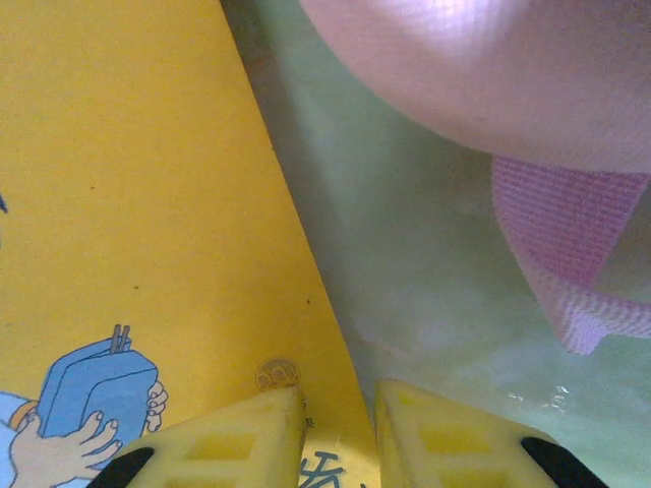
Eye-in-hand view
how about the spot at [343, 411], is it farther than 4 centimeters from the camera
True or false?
true
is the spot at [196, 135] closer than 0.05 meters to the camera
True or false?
false
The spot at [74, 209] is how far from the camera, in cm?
7.5 centimeters
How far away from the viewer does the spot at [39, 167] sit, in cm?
7.3 centimeters
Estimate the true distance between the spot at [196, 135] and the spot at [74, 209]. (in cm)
2.7 centimeters
